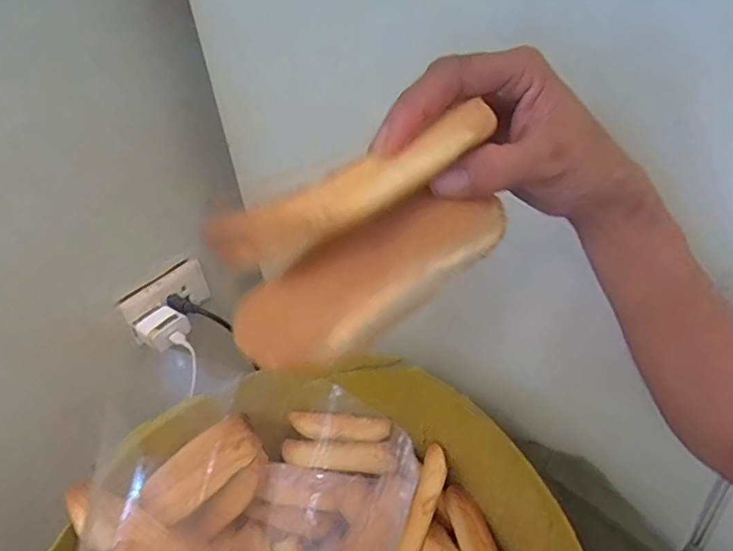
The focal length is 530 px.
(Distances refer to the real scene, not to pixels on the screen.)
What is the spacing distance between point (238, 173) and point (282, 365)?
47.9 cm

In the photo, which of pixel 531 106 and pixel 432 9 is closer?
pixel 531 106

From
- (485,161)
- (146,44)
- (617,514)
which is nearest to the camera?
(485,161)

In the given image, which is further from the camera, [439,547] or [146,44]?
[146,44]

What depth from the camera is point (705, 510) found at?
19.77 inches

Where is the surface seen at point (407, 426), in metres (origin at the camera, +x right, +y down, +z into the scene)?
(0.045, 0.165, 0.580)

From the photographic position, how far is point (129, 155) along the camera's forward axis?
2.062 ft

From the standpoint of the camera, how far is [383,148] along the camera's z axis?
22.2 centimetres

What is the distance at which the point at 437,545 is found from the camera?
513mm

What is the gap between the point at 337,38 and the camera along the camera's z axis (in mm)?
500

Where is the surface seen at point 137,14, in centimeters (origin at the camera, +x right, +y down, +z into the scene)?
(-23.8, -27.2, 55.1)

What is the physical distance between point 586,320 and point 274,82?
41.1 cm

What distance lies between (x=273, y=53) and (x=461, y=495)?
51.0 centimetres

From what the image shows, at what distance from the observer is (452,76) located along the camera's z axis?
0.22 meters

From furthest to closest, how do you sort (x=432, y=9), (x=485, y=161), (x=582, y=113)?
(x=432, y=9), (x=582, y=113), (x=485, y=161)

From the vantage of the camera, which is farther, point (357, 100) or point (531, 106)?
point (357, 100)

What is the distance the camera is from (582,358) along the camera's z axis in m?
0.53

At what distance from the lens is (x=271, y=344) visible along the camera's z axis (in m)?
0.23

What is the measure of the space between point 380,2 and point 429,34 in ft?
0.16

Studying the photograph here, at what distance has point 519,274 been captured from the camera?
1.723 feet

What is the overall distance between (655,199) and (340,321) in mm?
178

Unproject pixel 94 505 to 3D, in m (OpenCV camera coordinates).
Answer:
(-0.228, 0.193, 0.443)

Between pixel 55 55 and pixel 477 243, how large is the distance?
0.53m
